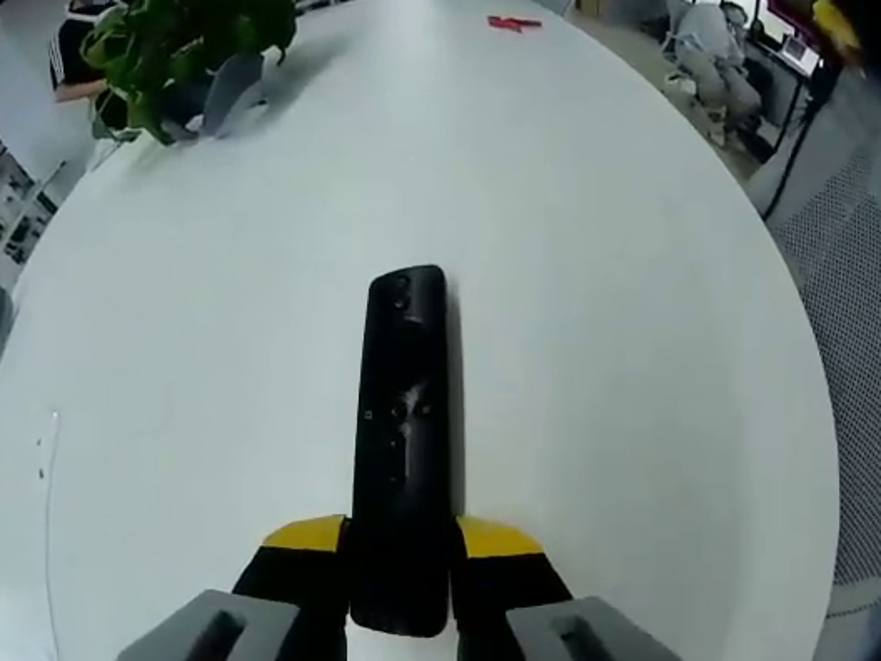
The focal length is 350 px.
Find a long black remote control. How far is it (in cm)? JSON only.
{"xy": [402, 484], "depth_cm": 11.1}
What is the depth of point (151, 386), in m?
0.179
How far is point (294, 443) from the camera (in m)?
0.148
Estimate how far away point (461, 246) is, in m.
0.180
